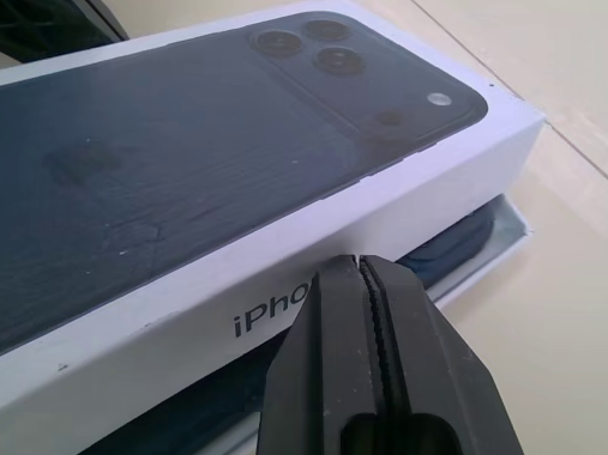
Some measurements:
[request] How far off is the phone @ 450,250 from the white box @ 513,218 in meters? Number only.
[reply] 0.032
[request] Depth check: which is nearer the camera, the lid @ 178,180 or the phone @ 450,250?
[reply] lid
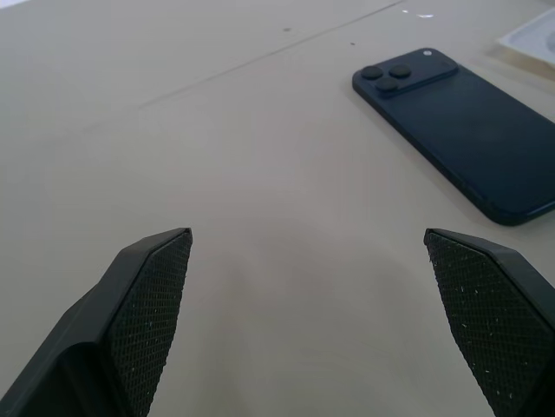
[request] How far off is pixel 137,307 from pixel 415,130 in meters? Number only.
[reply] 0.201
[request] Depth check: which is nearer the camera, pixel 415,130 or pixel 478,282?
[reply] pixel 478,282
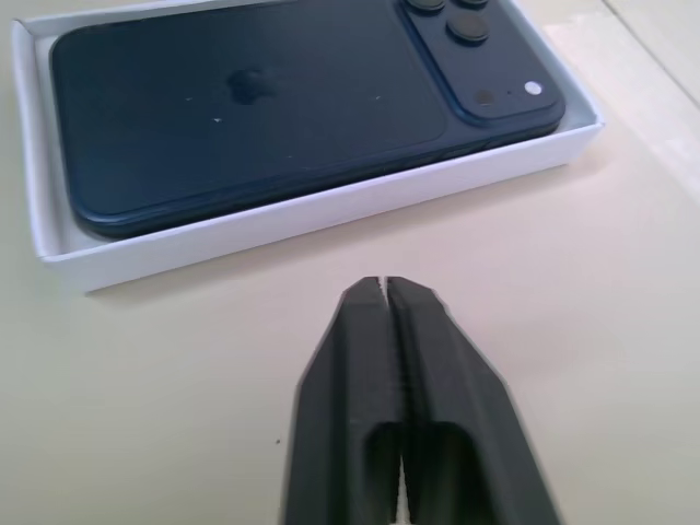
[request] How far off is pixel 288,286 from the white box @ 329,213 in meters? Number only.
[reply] 0.027
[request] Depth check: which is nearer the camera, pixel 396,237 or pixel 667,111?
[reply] pixel 396,237
